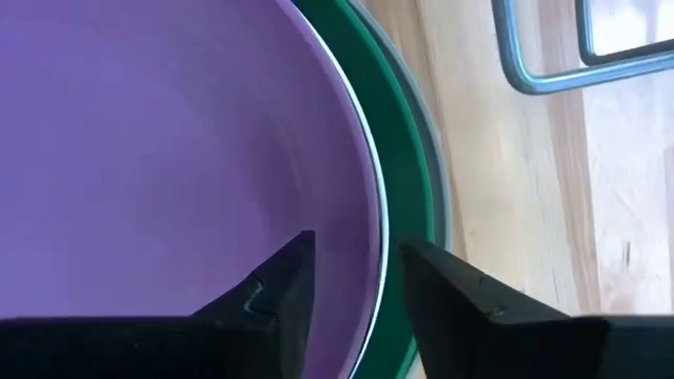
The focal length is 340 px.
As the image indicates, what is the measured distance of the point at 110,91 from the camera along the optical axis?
12.9cm

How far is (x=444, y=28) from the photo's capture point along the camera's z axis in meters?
0.15

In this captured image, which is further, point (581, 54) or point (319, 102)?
point (581, 54)

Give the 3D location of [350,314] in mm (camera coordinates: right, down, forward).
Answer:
(5, 41, 111)

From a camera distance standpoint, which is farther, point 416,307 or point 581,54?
point 581,54

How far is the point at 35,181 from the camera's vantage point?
13.0 cm

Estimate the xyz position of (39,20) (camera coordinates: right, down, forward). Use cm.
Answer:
(-10.5, -5.9, 12.1)

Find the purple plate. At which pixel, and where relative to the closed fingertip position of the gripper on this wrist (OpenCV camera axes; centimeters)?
(159, 138), offset (-7.8, -3.7, 2.1)

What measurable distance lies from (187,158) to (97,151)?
3.6cm

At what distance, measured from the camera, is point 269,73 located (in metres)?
0.12

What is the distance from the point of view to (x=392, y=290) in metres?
0.12

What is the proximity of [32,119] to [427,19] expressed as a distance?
16.3cm

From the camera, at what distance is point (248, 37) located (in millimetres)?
114

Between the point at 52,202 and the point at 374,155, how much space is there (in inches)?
4.95

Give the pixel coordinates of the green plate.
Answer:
(405, 158)

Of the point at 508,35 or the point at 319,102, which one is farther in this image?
the point at 319,102

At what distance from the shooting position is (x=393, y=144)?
11.4cm

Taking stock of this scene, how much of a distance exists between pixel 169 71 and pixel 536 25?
6.25 inches

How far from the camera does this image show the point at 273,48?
112mm
